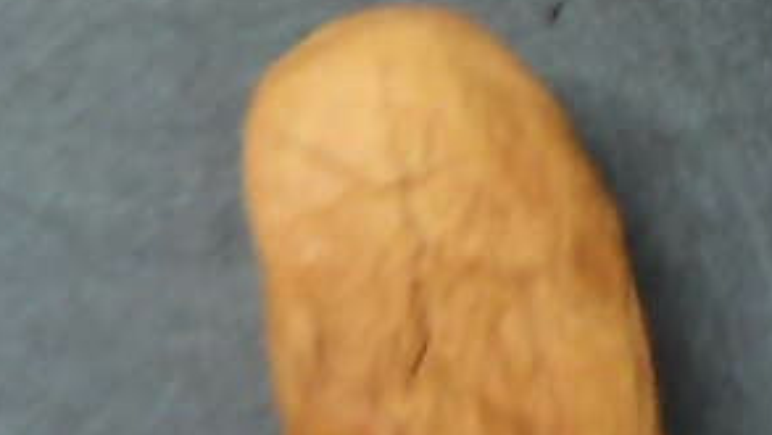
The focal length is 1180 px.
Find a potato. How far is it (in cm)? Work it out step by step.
Position in the image: (454, 344)
Edge pixels: (273, 379), (646, 325)
Size in the image = sqrt((646 - 273)**2 + (379 - 325)**2) = 377 px
Physical size ~ 4.8 cm
Distance from the camera = focal length * physical size / size in the image = 1180 * 4.8 / 377 = 15.0 cm
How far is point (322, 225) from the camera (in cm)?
15.3
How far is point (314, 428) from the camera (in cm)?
14.9
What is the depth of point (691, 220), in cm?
19.2
